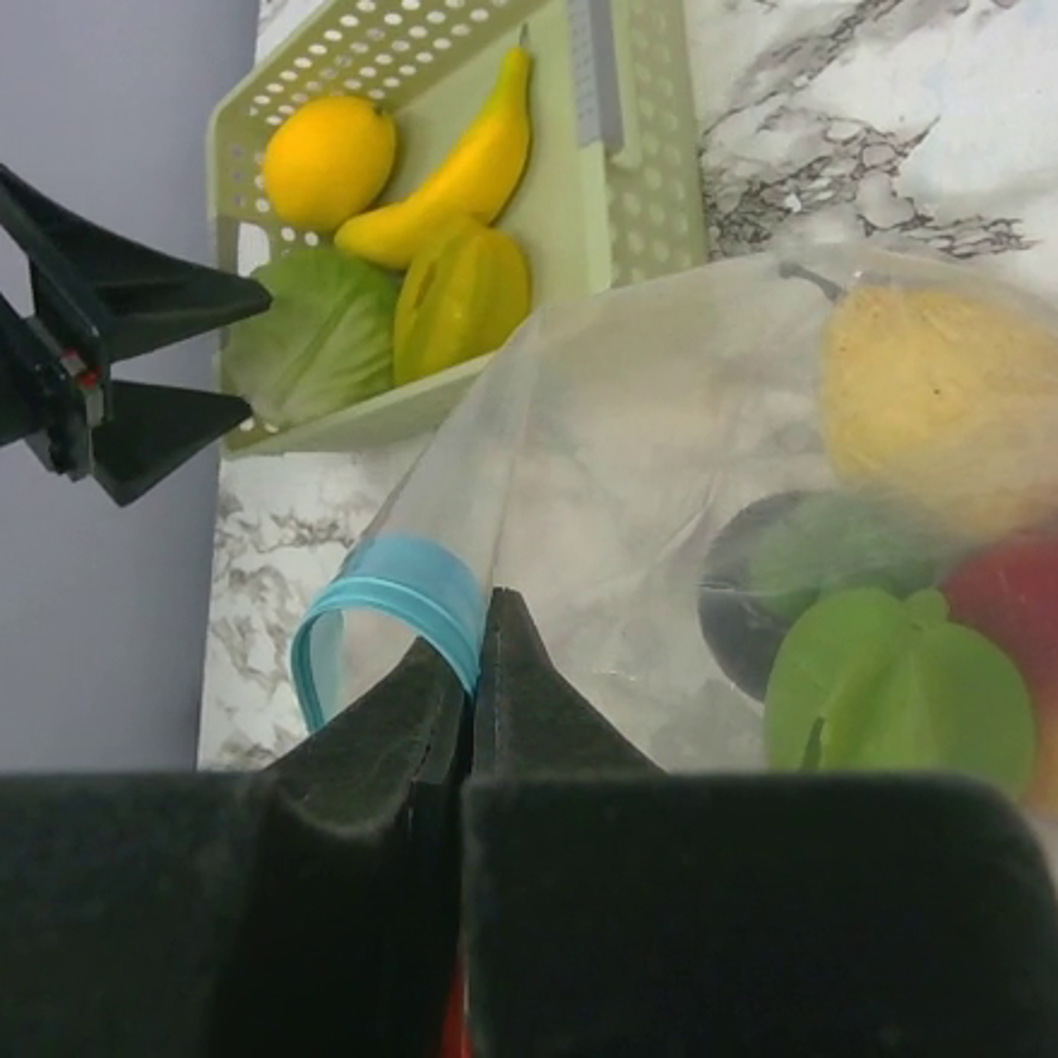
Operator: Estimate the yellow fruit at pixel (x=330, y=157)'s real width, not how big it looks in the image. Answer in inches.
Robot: Close to 2.8 inches.
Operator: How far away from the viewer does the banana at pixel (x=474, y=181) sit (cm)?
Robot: About 45.5 centimeters from the camera.
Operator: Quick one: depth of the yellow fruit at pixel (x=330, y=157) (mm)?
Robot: Approximately 508 millimeters.
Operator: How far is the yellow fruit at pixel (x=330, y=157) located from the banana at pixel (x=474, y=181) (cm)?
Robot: Just about 10.1 centimeters.
